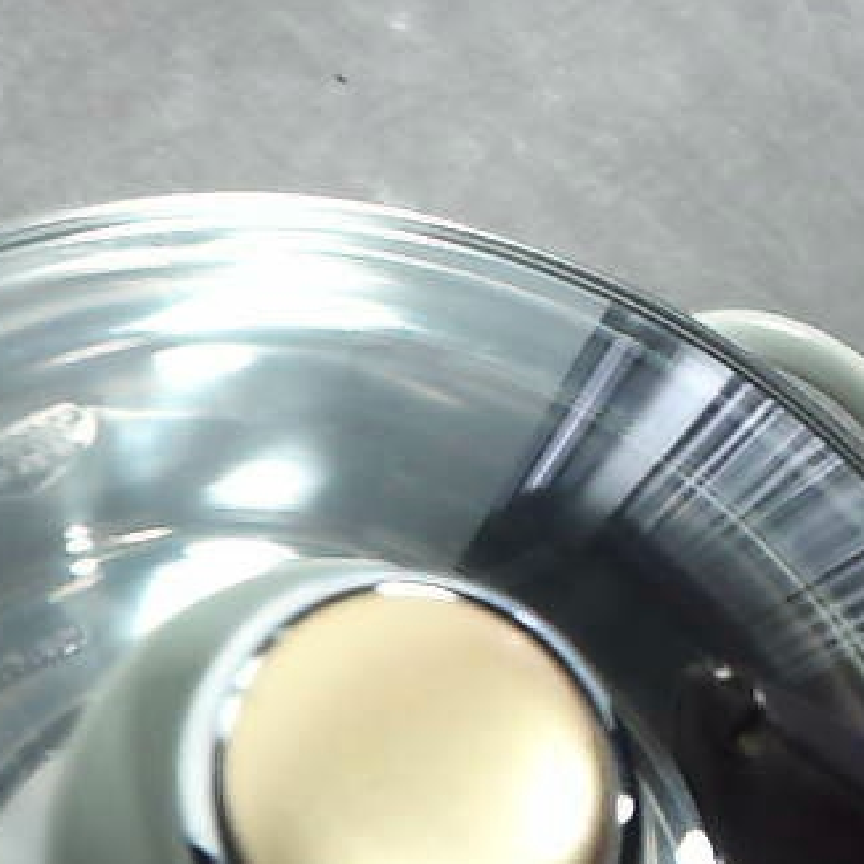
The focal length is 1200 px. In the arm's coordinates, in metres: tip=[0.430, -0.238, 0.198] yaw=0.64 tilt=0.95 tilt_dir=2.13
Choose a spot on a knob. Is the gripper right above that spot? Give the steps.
Knob: pixel (417, 801)
Where the gripper would land: (275, 700)
Error right in the picture ≈ 0.013 m
Error up in the picture ≈ -0.014 m
Picture right, in the arm's axes = (cos(yaw), sin(yaw)) = (cos(0.64), sin(0.64)) = (0.802, 0.597)
Picture up, in the arm's axes = (-sin(yaw), cos(yaw)) = (-0.597, 0.802)
Move = error right * picture right + error up * picture up = 0.013 * (0.802, 0.597) + (-0.014) * (-0.597, 0.802) = (0.019, -0.003) m
New position = tip + move = (0.430, -0.238) + (0.019, -0.003) = (0.449, -0.241) m
Distance to move = sqrt(0.019^2 + (-0.003)^2) = 0.019 m
Lined up (within 0.02 m)? 0.019 < 0.02, so yes
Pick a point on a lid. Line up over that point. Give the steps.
Lid: pixel (75, 459)
Where the gripper would land: (275, 700)
Error right in the picture ≈ -0.031 m
Error up in the picture ≈ 0.075 m
Picture right, in the arm's axes = (cos(yaw), sin(yaw)) = (cos(0.64), sin(0.64)) = (0.802, 0.597)
Picture up, in the arm's axes = (-sin(yaw), cos(yaw)) = (-0.597, 0.802)
Move = error right * picture right + error up * picture up = -0.031 * (0.802, 0.597) + 0.075 * (-0.597, 0.802) = (-0.070, 0.042) m
New position = tip + move = (0.430, -0.238) + (-0.070, 0.042) = (0.360, -0.196) m
Distance to move = sqrt((-0.070)^2 + 0.042^2) = 0.082 m
Already lined up (within 0.02 m)? 0.082 >= 0.02, so no
